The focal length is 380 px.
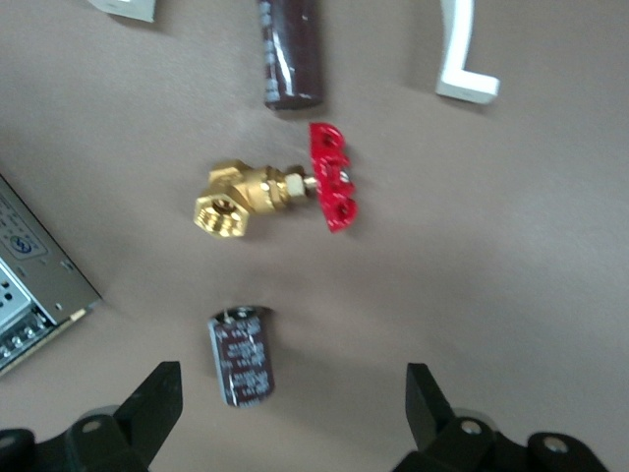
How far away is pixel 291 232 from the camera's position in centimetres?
21.2

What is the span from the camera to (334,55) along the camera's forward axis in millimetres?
196

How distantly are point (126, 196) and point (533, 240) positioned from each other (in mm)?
227

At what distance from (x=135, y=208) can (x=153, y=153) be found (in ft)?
0.107

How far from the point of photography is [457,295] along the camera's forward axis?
0.706 feet

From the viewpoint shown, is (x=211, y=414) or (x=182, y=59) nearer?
(x=182, y=59)

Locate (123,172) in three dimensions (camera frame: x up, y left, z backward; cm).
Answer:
(3.7, 10.7, -20.9)

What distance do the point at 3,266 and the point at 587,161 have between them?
299 millimetres

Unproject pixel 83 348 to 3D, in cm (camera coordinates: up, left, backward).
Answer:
(-6.5, 14.1, -22.7)

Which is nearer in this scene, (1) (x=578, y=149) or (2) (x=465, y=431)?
(2) (x=465, y=431)

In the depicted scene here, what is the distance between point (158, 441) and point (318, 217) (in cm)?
12.7

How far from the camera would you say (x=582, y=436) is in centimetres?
22.7

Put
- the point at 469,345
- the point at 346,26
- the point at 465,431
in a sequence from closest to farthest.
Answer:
the point at 465,431, the point at 346,26, the point at 469,345

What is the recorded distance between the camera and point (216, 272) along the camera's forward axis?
0.217 meters

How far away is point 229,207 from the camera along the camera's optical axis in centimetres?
18.1

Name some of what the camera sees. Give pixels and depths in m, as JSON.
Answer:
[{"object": "electrolytic capacitor", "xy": [242, 355], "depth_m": 0.197}]

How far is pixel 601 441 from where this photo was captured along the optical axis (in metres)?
0.228

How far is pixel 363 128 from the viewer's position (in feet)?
0.662
